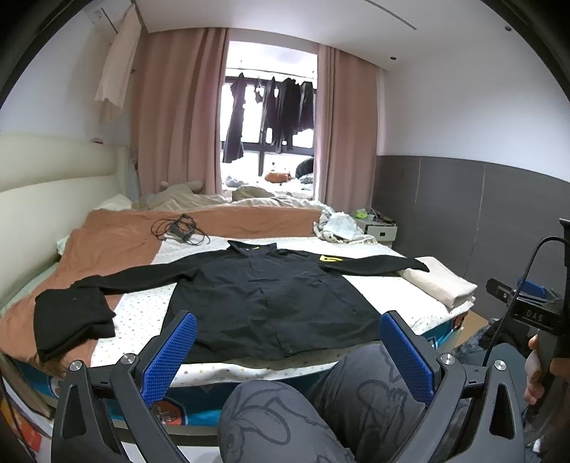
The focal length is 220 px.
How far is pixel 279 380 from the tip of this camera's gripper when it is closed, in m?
0.343

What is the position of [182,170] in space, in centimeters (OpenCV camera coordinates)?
(-93.0, -68.7, 173.6)

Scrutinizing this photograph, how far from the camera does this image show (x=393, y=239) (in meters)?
2.033

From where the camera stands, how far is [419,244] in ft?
5.866

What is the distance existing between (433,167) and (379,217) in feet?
2.500

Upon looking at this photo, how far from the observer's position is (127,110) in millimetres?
1336

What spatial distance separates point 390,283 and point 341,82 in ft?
6.859

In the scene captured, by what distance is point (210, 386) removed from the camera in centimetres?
36.3

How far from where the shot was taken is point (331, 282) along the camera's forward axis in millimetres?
733

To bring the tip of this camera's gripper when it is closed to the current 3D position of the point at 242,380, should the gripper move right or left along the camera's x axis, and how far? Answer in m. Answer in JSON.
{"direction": "left", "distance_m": 0.087}

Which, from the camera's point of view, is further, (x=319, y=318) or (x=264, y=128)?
(x=264, y=128)

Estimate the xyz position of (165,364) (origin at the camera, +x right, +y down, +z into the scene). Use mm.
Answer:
(-53, 52, 76)

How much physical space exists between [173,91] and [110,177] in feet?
3.072

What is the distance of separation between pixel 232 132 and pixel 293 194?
0.992 metres

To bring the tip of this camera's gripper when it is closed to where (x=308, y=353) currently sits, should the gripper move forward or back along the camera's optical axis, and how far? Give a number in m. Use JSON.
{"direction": "forward", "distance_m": 0.305}

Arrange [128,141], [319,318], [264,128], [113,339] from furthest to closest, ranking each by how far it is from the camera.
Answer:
1. [264,128]
2. [128,141]
3. [319,318]
4. [113,339]

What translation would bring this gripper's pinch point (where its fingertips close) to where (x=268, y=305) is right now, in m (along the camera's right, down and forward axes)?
(-0.046, 0.115, 0.421)

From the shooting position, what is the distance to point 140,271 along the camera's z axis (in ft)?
2.157

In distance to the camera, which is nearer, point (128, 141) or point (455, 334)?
point (455, 334)

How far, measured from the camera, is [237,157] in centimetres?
221.2

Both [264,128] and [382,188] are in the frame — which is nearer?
[382,188]

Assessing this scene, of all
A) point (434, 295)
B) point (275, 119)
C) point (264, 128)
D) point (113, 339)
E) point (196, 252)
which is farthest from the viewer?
point (264, 128)

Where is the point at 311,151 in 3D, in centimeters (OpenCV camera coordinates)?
(34.3, -132.5, 282.1)

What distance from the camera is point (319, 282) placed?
0.728 metres

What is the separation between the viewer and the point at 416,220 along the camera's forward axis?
5.922 feet

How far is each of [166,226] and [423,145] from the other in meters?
2.186

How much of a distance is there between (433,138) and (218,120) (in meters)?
1.937
